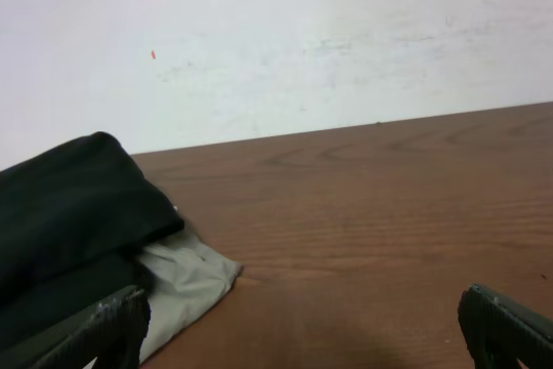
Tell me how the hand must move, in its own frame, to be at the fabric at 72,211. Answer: 0.179 m left, then 0.057 m down, then 0.147 m forward.
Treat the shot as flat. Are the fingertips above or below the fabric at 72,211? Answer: Below.
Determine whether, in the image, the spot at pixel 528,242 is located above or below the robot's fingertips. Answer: Above.
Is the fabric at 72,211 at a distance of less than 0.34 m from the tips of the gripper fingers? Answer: Yes.
